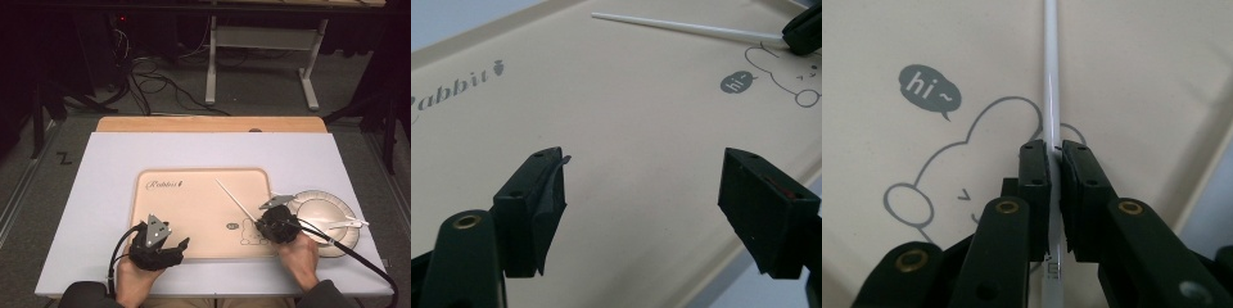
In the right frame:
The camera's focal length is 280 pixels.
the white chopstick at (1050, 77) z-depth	4.9 in
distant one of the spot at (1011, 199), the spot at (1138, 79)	the spot at (1138, 79)
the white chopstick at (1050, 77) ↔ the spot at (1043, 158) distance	1.9 in
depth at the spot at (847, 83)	4.9 in
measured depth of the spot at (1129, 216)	2.7 in
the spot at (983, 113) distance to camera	4.7 in
